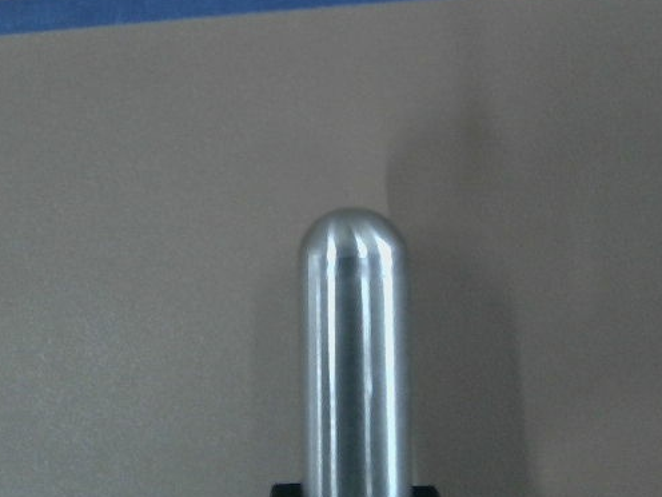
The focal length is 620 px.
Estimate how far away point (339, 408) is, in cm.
14.0
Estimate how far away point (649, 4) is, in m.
0.141
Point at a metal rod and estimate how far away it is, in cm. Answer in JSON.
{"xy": [354, 250], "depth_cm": 14.4}
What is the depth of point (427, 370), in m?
0.166
